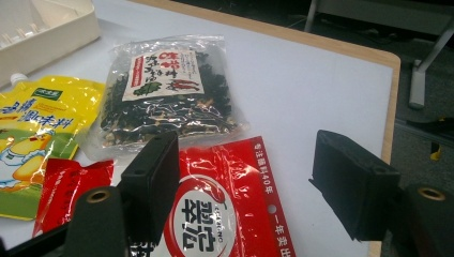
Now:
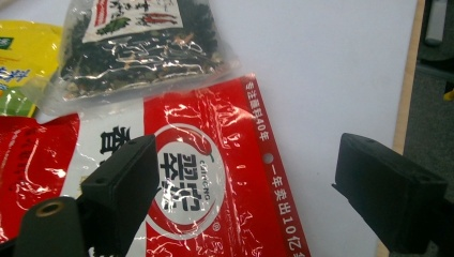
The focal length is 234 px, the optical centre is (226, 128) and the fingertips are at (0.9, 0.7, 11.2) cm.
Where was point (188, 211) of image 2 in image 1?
[203, 251]
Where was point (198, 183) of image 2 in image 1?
[213, 227]
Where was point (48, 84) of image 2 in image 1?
[89, 132]
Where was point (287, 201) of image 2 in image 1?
[288, 247]
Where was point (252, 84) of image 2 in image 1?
[259, 145]
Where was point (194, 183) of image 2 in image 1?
[210, 227]
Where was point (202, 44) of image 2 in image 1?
[220, 108]
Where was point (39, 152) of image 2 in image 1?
[80, 191]
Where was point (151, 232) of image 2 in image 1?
out of view
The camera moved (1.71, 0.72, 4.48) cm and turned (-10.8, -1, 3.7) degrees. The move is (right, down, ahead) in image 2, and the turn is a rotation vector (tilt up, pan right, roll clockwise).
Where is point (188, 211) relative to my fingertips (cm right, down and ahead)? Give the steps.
Same point in image 1: (203, 251)
Lens distortion: small
Corrected for the turn = (203, 251) rotated by (10.8, 1, -3.7) degrees = (215, 200)
Parallax in x = 215 - 188 = 27 px
Pixels from centre = 215 - 226 = -11 px
Depth = (focal length × move right - pixels from centre × move ahead) / parallax = (234 × 1.71 - (-11) × 4.48) / 27 = (400.14 - (-49.28)) / 27 = 449.42 / 27 = 16.6 cm
Right of the camera = (x - centre x) × depth / focal length = (188 - 226) × 16.6 / 234 = -2.7 cm
Down from the camera = (y - centre y) × depth / focal length = (211 - 128) × 16.6 / 234 = 5.9 cm
From the fingertips = (right, down, depth) - fingertips = (-2.7, 5.9, 16.6) - (0.9, 0.7, 11.2) = (-3.6, 5.2, 5.4) cm
Would closing now pinch that exact spot? no
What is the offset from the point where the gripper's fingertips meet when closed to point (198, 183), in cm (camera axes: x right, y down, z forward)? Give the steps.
Same point in image 1: (213, 227)
Lens distortion: small
Corrected for the turn = (213, 227) rotated by (10.8, 1, -3.7) degrees = (222, 179)
Parallax in x = 222 - 198 = 24 px
Pixels from centre = 222 - 226 = -4 px
Depth = (focal length × move right - pixels from centre × move ahead) / parallax = (234 × 1.71 - (-4) × 4.48) / 24 = (400.14 - (-17.92)) / 24 = 418.06 / 24 = 17.4 cm
Right of the camera = (x - centre x) × depth / focal length = (198 - 226) × 17.4 / 234 = -2.1 cm
Down from the camera = (y - centre y) × depth / focal length = (183 - 128) × 17.4 / 234 = 4.1 cm
From the fingertips = (right, down, depth) - fingertips = (-2.1, 4.1, 17.4) - (0.9, 0.7, 11.2) = (-3.0, 3.4, 6.2) cm
Would closing now pinch that exact spot? no
